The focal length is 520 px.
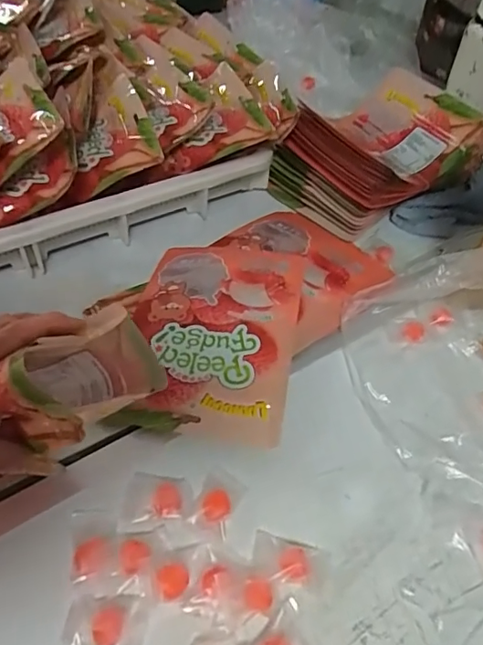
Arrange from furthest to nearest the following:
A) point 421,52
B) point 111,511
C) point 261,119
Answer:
point 421,52 → point 261,119 → point 111,511

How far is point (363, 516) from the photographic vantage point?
41.1cm

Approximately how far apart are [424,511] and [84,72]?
608mm

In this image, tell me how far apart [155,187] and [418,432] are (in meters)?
0.36

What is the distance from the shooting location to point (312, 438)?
444 millimetres

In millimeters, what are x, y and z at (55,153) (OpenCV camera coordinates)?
(-188, -171, 510)

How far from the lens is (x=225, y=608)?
0.35 meters

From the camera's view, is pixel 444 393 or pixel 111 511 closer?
pixel 111 511

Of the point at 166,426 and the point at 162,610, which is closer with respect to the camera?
the point at 162,610

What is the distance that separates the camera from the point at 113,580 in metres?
0.37

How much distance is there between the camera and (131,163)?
0.52m

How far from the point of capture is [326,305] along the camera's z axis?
1.731 ft

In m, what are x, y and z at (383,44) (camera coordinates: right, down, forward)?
(0.267, -0.525, 0.921)

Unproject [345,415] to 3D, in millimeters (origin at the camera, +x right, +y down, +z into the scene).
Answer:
(91, 79, 460)

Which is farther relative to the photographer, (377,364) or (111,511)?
(377,364)

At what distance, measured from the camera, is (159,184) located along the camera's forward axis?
1.860ft

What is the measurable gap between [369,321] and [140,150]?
29.7 cm

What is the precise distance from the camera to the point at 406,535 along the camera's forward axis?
404 millimetres

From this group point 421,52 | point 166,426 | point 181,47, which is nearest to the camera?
point 166,426

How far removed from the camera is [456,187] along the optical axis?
0.66 metres

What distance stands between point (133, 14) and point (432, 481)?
77.0 cm

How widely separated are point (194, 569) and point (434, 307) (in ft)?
1.10

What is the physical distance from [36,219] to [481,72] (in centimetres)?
65.2
